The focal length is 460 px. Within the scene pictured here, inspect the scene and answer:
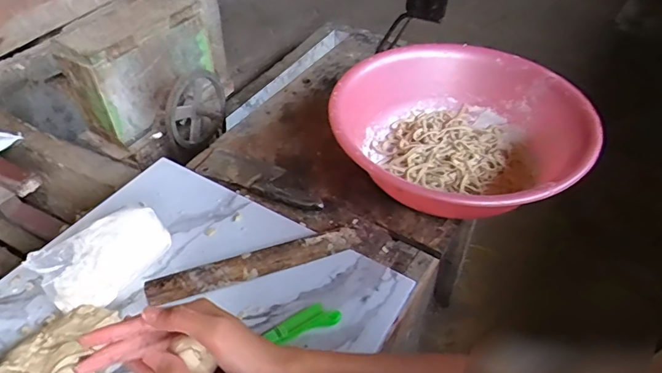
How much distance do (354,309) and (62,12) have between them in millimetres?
1659

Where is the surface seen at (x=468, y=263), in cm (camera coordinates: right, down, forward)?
(49.9, 27.8, 167.3)

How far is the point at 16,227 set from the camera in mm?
1168

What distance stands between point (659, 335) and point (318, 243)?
136.7 cm

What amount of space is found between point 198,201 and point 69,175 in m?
0.600

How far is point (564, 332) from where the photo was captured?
1497mm

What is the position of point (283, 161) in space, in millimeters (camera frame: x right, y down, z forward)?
(-85, -45, 825)

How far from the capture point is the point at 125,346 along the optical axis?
13.19 inches

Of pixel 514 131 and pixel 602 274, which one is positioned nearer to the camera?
pixel 514 131

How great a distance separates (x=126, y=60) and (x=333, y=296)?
2.485 feet

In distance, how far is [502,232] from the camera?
1.698m

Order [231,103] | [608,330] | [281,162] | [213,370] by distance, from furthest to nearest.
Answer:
[231,103] > [608,330] > [281,162] > [213,370]

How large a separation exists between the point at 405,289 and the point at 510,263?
1.140 metres

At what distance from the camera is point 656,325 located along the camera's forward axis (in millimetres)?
1399

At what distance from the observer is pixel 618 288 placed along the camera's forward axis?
1.419m

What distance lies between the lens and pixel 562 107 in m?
0.756

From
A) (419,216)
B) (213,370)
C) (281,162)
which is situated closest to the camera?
(213,370)

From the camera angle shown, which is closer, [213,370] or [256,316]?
[213,370]

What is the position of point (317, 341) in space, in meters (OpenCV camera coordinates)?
(-0.016, 0.191, 0.568)

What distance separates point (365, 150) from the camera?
81.9 cm

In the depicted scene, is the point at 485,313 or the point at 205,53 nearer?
the point at 205,53

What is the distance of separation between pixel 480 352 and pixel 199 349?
135.0 cm

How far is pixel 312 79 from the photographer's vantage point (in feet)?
3.321
